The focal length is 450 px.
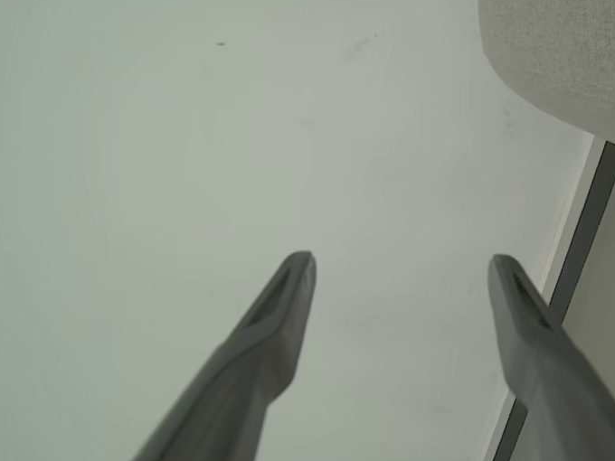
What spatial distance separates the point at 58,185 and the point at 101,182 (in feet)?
0.164

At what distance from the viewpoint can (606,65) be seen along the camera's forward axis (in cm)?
19.0

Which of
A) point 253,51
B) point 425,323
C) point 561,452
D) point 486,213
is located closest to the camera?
point 561,452

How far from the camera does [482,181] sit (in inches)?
23.59

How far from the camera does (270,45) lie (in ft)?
1.734

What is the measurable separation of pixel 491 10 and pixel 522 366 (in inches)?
13.32

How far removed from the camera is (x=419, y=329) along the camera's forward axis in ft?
2.383

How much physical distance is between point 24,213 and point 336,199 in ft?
1.271

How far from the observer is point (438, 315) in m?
0.714

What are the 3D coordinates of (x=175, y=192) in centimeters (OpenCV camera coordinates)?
(-16.7, -5.0, 62.2)

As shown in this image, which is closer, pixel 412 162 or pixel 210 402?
pixel 210 402

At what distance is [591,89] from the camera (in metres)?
0.211

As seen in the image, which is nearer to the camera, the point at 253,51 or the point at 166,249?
the point at 253,51

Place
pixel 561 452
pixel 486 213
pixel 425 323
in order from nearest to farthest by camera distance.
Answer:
pixel 561 452, pixel 486 213, pixel 425 323

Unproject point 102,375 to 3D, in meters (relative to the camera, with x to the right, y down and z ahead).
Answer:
(-0.305, 0.219, 0.763)

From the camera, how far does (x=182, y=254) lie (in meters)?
0.666

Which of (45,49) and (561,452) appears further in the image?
(45,49)

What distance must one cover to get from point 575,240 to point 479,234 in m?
0.163

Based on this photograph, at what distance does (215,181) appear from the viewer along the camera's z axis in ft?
2.013

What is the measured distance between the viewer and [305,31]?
0.518m

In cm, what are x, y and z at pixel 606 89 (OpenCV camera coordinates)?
(15.0, -7.2, 19.7)

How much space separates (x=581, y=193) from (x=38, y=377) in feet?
2.807

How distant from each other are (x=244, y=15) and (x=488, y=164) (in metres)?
0.364
